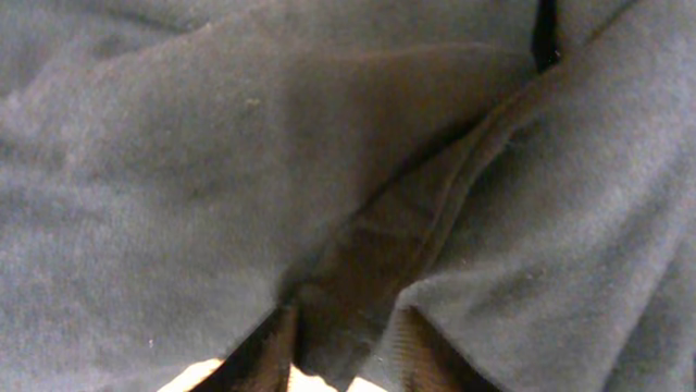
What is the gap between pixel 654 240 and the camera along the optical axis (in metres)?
0.112

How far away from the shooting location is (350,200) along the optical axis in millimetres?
117

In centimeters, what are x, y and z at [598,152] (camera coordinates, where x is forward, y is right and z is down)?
(10.6, 7.7, -1.2)

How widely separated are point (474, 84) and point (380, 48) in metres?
0.032

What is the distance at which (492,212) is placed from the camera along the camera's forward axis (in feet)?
0.381

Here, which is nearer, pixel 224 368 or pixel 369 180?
pixel 224 368

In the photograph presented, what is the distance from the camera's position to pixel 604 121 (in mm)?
105

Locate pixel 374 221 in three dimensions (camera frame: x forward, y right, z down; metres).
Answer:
(0.118, 0.010, 0.009)

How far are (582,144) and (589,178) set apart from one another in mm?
11

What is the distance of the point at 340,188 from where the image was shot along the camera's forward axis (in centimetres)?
11.5

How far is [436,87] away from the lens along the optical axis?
110 millimetres

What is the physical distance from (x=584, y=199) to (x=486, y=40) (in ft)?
0.191

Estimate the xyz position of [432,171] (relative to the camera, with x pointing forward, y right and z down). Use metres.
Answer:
(0.112, 0.028, -0.007)

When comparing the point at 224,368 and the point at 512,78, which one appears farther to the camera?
the point at 512,78

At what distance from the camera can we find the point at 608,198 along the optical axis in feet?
0.347

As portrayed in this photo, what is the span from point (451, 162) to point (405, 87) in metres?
0.028

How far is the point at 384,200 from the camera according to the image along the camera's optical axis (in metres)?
0.117

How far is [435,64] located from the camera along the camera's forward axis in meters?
0.110

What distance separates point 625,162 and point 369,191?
0.078 metres

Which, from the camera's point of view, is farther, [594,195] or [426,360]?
[594,195]
